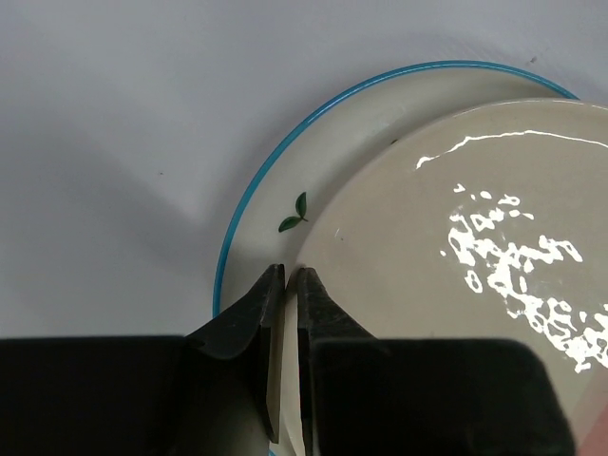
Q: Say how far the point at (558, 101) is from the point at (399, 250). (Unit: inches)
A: 4
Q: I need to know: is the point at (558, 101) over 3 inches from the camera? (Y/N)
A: Y
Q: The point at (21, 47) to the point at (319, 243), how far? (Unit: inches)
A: 5
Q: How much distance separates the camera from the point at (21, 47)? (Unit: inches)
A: 5
